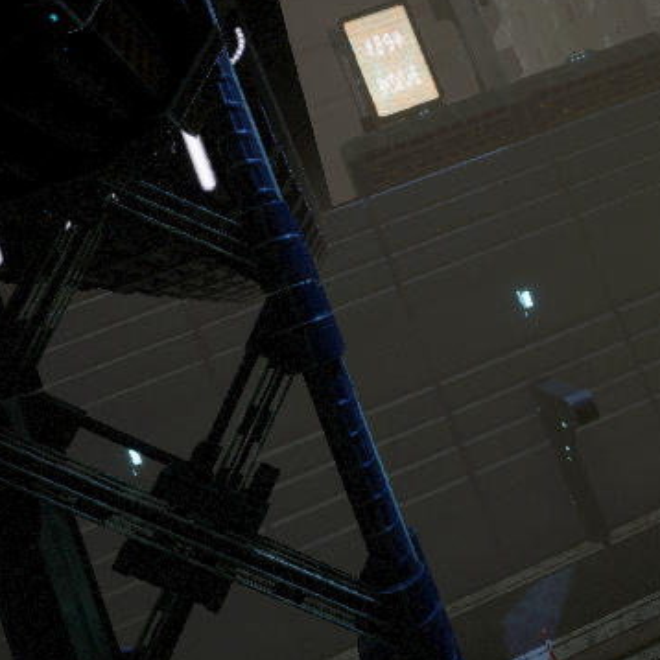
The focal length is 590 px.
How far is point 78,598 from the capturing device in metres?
5.32

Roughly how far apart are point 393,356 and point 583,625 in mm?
8222

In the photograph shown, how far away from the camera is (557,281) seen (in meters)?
17.5

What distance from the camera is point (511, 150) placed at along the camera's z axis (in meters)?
17.3

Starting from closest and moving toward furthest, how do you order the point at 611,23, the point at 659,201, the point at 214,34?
the point at 214,34 → the point at 659,201 → the point at 611,23

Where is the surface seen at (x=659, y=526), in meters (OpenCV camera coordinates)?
(9.42, 5.53, 16.56)

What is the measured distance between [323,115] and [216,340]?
15198 mm

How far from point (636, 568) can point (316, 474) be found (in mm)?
8914

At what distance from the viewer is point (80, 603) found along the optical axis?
5321 mm

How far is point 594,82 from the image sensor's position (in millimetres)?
17493

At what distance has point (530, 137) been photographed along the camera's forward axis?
17624 mm

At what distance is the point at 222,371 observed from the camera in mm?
17971

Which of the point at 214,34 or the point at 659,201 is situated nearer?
the point at 214,34

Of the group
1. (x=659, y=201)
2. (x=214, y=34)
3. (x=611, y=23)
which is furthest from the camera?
(x=611, y=23)

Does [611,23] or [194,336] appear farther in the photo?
[611,23]

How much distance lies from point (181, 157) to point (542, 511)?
15753 millimetres

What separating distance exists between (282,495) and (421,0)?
25419mm

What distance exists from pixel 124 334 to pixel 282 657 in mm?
10180

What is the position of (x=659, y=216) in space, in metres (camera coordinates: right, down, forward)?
(10.47, -3.60, 17.26)

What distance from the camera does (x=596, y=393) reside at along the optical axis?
17.3m

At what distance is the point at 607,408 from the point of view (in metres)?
17.3

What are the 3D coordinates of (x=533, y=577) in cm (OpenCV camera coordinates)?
(585, 690, 1708)

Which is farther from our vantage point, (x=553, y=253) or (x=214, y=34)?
(x=553, y=253)
